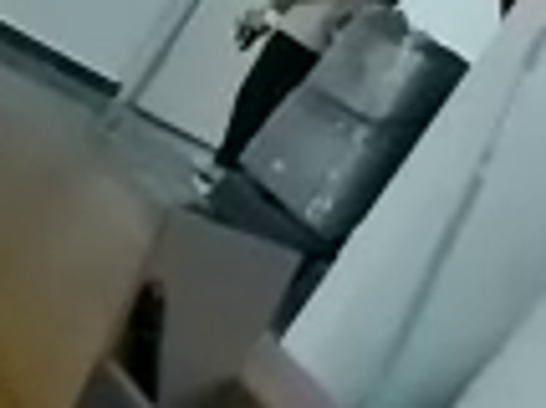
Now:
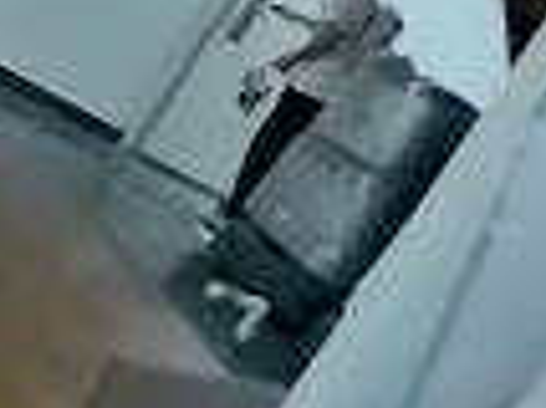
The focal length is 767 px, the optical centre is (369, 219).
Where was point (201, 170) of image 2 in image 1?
[195, 123]
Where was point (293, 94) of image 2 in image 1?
[284, 41]
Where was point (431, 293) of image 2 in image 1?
[422, 235]
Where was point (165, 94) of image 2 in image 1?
[162, 48]
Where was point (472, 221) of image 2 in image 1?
[461, 168]
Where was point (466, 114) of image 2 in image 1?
[458, 67]
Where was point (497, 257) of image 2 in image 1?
[486, 202]
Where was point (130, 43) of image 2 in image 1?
out of view
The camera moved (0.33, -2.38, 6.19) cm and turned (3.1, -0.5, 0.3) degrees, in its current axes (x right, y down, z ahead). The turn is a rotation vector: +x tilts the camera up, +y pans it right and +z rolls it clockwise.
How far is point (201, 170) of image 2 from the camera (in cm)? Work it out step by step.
In image 1: (195, 123)
Lens distortion: small
Corrected for the turn = (195, 123) rotated by (-3.1, 0.5, -0.3) degrees = (203, 166)
Shift in y = 166 - 170 = -4 px, too small to triangulate
Depth by eye ≈ 375.1 cm
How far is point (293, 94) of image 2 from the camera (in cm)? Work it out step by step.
In image 1: (284, 41)
Lens distortion: small
Corrected for the turn = (284, 41) rotated by (-3.1, 0.5, -0.3) degrees = (291, 85)
Shift in y = 85 - 94 = -9 px, too small to triangulate
Depth by eye ≈ 318.0 cm
